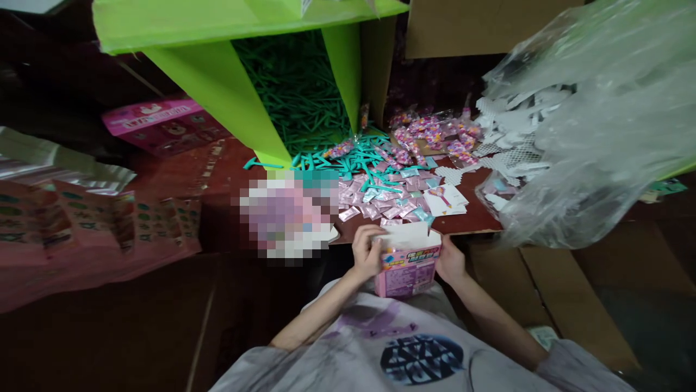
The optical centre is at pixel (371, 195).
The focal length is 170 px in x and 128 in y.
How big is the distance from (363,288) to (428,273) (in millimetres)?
178

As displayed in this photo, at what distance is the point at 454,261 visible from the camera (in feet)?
1.057

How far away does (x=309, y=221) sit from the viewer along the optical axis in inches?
17.87

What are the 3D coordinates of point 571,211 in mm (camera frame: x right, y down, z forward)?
(493, 53, 426)

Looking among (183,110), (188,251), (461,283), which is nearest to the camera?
(461,283)

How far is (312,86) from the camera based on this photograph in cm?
55.8

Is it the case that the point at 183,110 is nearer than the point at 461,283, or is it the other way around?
the point at 461,283

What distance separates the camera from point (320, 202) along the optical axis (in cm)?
46.1

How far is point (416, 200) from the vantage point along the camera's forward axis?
1.553ft

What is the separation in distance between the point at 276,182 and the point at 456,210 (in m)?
0.500

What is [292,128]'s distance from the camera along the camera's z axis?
1.913ft

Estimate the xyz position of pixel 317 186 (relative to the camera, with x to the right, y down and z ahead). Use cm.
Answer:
(-15.0, -3.2, 47.7)

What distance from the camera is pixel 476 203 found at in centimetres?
47.7

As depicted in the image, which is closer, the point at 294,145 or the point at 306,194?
the point at 306,194

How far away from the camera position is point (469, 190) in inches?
19.78

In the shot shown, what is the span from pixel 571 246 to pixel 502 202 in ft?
0.577

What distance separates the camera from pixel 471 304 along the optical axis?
307 millimetres

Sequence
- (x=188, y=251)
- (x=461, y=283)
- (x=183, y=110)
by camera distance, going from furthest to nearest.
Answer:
(x=183, y=110) > (x=188, y=251) > (x=461, y=283)

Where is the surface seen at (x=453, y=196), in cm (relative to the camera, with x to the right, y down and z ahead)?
(22.5, 0.5, 47.1)

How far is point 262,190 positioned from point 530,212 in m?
0.652

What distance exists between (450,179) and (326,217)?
1.275ft

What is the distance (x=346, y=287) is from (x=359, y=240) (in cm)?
10.8

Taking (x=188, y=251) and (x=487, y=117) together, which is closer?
(x=188, y=251)
